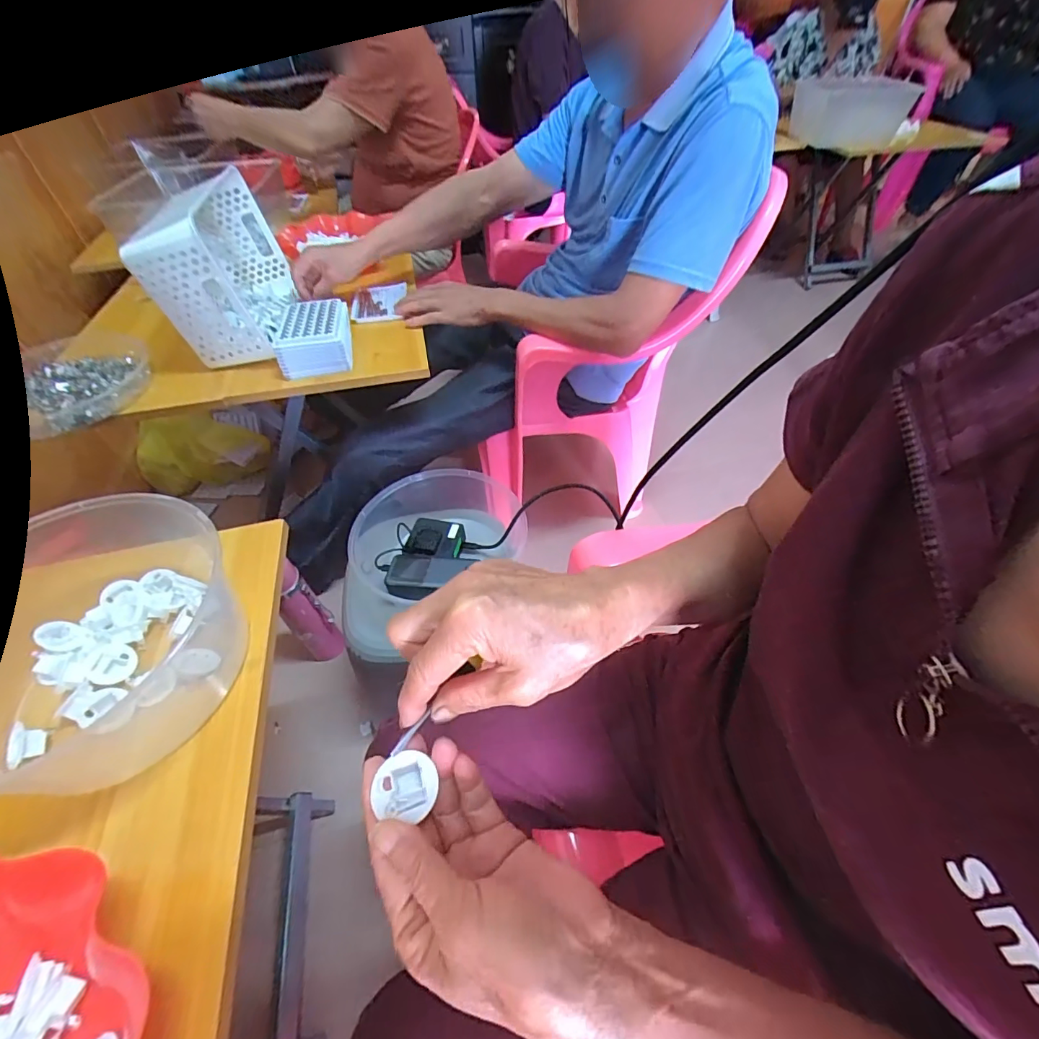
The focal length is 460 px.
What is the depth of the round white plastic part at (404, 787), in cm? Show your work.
Endpoints: (408, 749), (408, 823)
Physical size ~ 3.7 cm
Apparent size = 823 - 749 = 74 px
Depth = focal length * physical size / apparent size = 460 * 3.7 / 74 = 23.0 cm
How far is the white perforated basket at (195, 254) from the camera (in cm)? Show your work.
Endpoints: (176, 194), (267, 360)
Physical size ~ 29.6 cm
Apparent size = sqrt((267 - 176)**2 + (360 - 194)**2) = 189 px
Depth = focal length * physical size / apparent size = 460 * 29.6 / 189 = 72.0 cm
